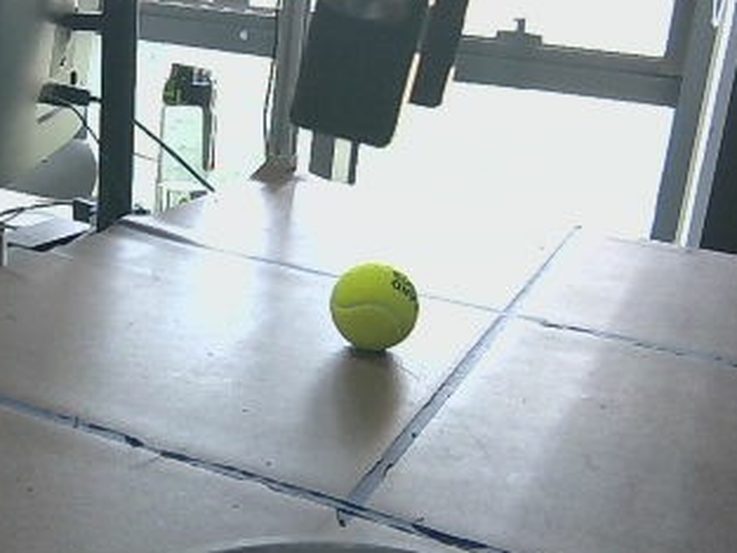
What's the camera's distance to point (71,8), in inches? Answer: It's about 47.5 in away.
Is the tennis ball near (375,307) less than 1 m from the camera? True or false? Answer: true
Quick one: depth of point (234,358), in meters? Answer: I'd say 0.786 m.
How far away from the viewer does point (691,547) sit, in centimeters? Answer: Estimated at 61.2 cm.
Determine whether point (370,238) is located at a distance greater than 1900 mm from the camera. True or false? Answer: false
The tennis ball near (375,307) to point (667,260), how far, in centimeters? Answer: Somewhere around 53.0 cm.
